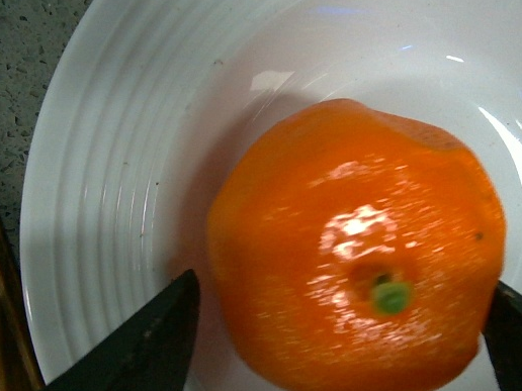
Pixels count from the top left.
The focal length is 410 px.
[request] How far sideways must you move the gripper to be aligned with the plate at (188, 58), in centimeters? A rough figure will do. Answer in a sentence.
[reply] The sideways correction needed to align the end effector with the plate at (188, 58) is 4 centimeters to the left.
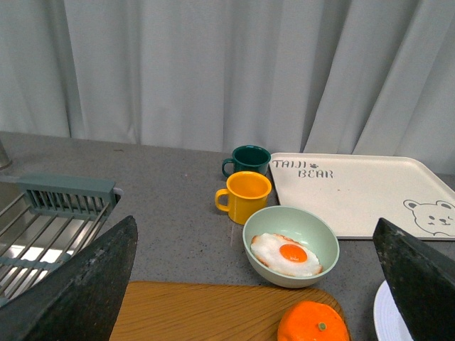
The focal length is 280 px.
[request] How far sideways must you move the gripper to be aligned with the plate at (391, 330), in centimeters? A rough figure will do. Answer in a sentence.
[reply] The sideways correction needed to align the end effector with the plate at (391, 330) is 18 centimeters to the right.
